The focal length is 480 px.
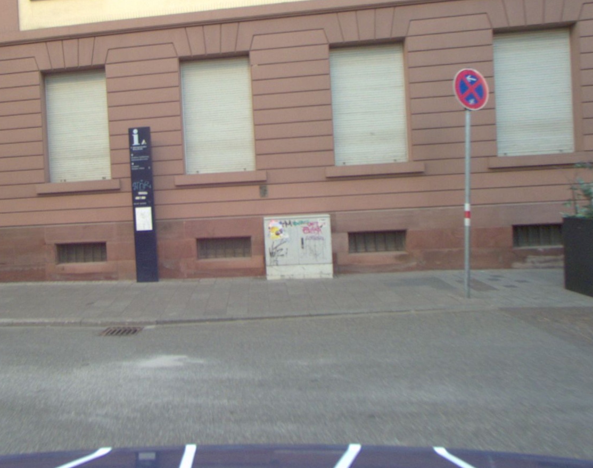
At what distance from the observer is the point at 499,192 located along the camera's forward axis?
9.06m

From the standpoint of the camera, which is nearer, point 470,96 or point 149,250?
point 470,96

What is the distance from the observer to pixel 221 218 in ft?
28.6

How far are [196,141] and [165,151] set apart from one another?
2.04 feet

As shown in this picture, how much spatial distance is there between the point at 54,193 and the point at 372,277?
598 centimetres

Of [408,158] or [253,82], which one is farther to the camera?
[408,158]

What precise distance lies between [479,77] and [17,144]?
328 inches

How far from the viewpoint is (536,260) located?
30.1 ft

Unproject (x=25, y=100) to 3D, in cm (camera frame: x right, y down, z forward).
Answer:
(-517, -253, 822)

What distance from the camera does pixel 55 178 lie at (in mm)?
8638

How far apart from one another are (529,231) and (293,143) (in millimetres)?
4154

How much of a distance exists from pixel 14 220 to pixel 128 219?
7.45ft

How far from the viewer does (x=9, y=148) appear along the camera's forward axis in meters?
8.26

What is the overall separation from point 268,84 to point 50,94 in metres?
4.17

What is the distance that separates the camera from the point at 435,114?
8853 mm

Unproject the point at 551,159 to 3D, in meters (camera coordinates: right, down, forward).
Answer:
(4.14, -1.30, 9.32)

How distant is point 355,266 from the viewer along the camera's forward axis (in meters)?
8.93

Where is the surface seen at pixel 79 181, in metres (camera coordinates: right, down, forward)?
(-4.21, -1.01, 8.64)

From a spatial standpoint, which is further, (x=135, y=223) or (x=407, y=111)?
(x=407, y=111)

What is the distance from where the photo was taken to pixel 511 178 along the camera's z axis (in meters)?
9.08

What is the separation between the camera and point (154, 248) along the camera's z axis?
8399mm
